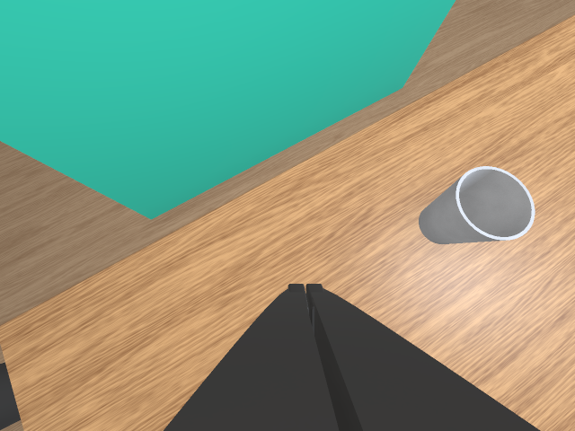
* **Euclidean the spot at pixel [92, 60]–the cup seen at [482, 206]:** 24.0 inches.
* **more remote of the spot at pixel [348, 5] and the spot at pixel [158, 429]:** The spot at pixel [348, 5].
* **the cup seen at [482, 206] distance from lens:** 10.9 inches.
